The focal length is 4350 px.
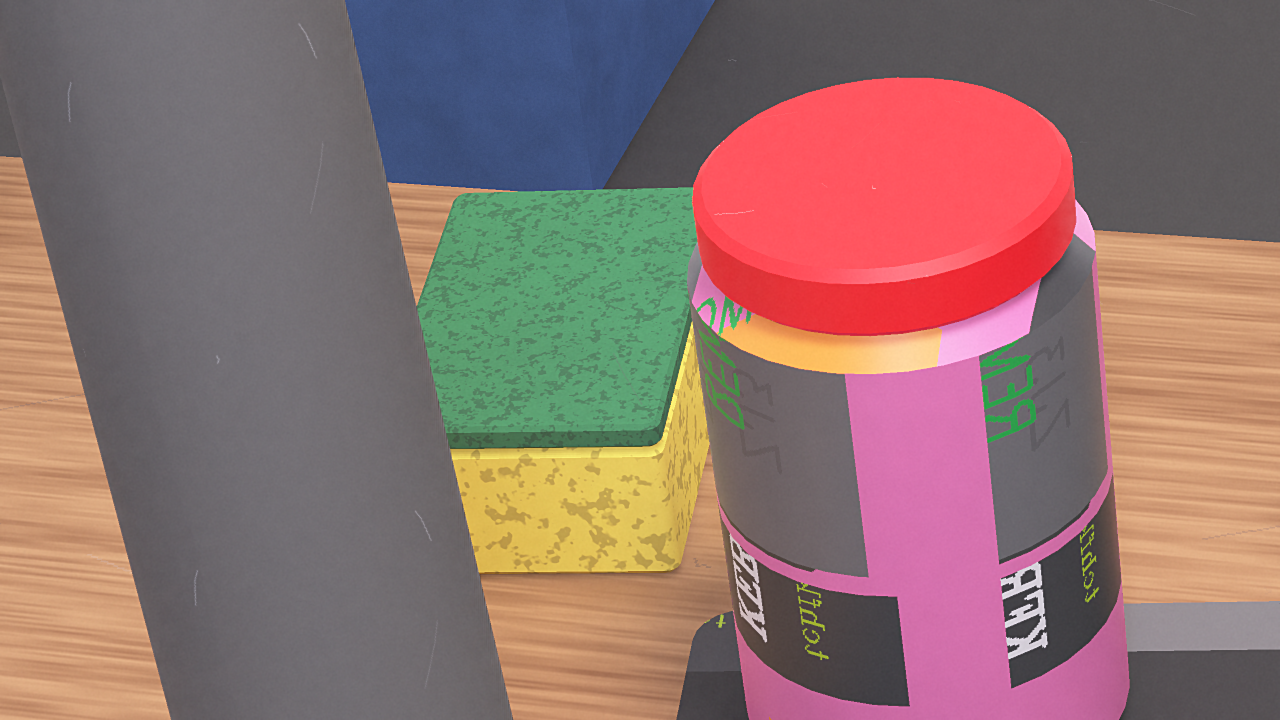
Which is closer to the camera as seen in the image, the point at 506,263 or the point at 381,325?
the point at 381,325

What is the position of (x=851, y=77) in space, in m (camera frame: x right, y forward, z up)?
(0.132, 2.723, 0.177)

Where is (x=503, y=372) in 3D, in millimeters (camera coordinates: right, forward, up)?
(-30, 958, -3)

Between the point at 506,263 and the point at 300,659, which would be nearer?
the point at 300,659

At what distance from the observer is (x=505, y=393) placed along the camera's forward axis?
0.951 m

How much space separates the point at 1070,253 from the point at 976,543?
5.8cm

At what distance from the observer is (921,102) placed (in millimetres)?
851

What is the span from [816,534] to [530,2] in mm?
1744

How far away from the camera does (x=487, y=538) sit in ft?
3.141

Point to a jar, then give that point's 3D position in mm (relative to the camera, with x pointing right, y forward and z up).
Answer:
(909,410), at (50, 815, -9)

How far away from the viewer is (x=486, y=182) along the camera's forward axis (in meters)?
2.648

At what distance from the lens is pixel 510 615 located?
0.952 meters

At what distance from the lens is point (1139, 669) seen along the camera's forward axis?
909 mm

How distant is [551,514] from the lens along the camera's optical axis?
0.951 metres

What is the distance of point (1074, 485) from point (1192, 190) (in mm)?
1743

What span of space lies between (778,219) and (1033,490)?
72 mm

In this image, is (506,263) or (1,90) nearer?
(506,263)

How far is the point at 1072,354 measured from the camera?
82.9 cm
